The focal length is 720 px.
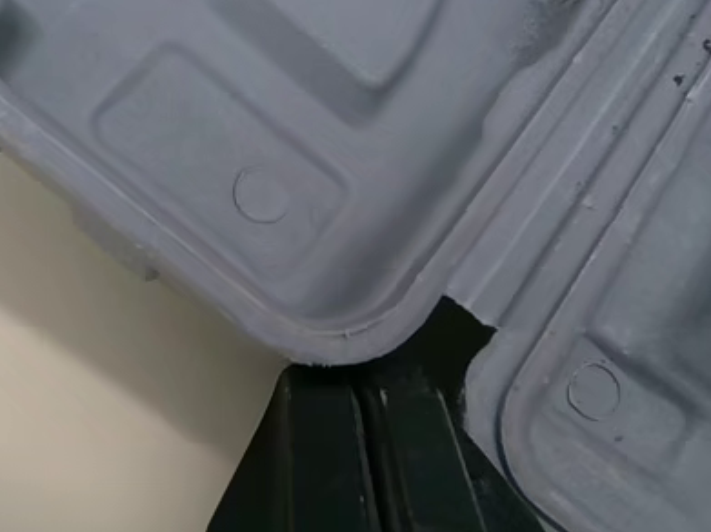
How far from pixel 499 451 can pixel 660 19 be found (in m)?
0.071

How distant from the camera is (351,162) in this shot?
102mm

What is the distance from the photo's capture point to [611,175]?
10.1 cm

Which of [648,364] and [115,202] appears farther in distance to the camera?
[648,364]

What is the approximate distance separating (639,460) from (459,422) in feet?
0.128

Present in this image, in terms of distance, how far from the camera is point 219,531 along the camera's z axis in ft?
0.203

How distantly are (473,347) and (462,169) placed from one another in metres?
0.026

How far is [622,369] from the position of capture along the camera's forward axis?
10.2cm

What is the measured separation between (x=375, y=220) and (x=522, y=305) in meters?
0.022

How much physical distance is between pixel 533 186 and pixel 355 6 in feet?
0.137

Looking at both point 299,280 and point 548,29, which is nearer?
point 299,280

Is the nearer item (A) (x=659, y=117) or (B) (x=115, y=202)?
(B) (x=115, y=202)

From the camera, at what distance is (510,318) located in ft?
0.291

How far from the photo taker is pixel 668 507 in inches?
3.95

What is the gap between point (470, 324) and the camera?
0.086 metres

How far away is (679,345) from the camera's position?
0.107m

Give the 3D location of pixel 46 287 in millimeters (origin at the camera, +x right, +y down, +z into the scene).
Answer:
(-44, 3, 99)

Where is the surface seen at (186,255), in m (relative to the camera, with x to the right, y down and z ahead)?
(-0.019, -0.001, 0.081)

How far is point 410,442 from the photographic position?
6.8 cm

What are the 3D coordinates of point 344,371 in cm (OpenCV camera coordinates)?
(-0.1, 1.2, 8.1)
